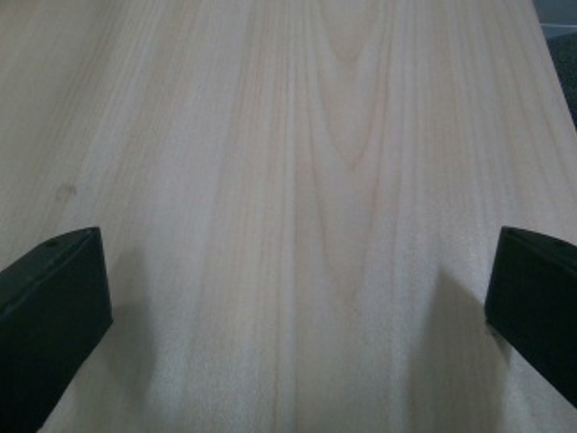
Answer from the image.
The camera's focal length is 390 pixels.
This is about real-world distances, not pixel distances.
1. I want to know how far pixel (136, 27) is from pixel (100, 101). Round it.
0.04 m
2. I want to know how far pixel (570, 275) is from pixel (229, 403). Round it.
0.07 m
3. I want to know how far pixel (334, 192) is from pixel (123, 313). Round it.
0.07 m
